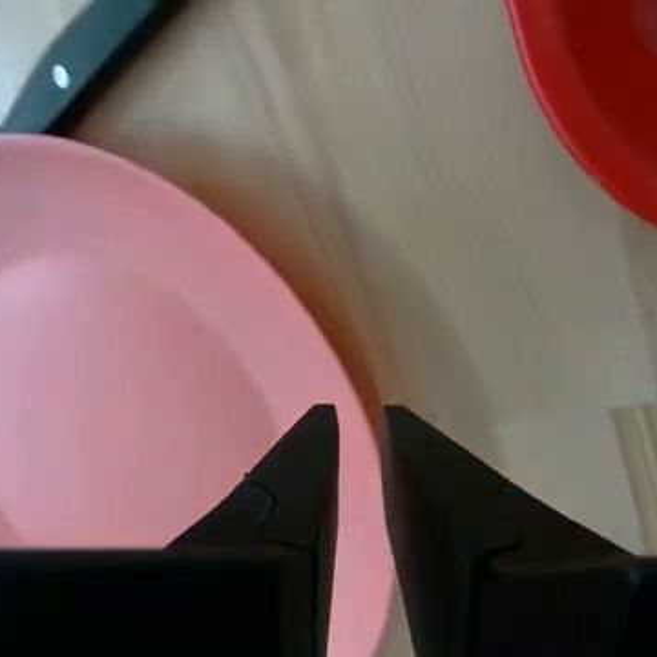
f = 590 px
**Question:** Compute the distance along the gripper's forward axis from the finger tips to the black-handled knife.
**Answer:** about 10.2 cm

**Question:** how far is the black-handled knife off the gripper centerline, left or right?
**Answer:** left by 9.1 cm

